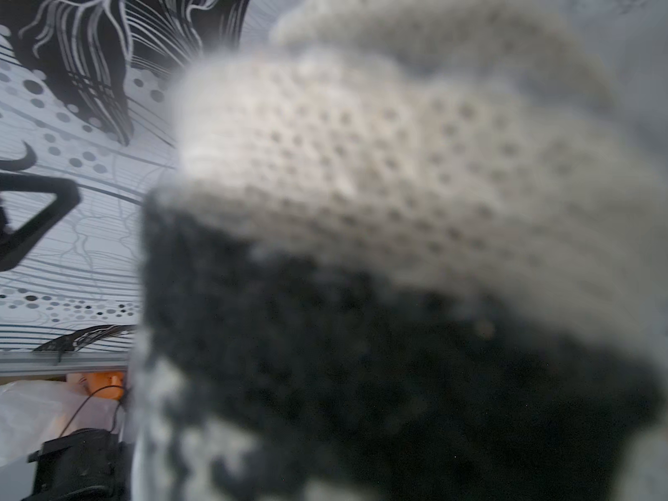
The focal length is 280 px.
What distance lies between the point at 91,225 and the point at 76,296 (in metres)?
0.18

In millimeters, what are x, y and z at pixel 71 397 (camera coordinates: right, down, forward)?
(-599, 312, 623)

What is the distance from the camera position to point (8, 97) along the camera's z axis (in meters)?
0.33

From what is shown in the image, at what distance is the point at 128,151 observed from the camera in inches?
16.39

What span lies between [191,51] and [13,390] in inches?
29.90

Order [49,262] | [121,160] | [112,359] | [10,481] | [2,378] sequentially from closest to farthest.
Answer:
[10,481] < [121,160] < [49,262] < [2,378] < [112,359]

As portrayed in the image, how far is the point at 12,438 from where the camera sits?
1.728ft

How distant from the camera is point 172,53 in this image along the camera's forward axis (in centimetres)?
36.0

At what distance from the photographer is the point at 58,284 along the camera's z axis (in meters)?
0.52

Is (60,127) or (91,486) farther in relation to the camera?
(60,127)

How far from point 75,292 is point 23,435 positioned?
0.28m

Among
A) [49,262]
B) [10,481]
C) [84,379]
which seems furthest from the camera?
[84,379]

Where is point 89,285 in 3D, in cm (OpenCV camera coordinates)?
(-49.1, 6.5, 54.9)

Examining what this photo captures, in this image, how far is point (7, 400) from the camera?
0.57 m

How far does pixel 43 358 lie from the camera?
24.48 inches

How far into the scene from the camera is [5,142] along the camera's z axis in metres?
0.35

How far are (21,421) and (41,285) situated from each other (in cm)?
28.1

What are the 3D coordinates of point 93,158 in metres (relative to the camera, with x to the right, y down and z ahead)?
(-0.355, -0.126, 0.405)

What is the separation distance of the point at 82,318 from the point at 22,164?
0.35 m

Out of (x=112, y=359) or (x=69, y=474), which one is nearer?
(x=69, y=474)

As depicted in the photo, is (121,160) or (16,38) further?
(121,160)

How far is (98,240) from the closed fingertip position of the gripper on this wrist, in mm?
585

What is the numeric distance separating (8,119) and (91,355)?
564 millimetres

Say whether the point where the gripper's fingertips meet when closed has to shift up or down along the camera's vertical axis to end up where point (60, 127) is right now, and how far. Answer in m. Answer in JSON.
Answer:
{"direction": "up", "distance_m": 0.203}

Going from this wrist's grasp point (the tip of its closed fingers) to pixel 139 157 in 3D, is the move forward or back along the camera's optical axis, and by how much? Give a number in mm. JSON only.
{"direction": "forward", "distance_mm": 333}

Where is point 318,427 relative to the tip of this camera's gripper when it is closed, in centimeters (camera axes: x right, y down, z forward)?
(-0.2, -1.5, -3.5)

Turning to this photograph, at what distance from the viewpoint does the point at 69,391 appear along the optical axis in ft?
2.07
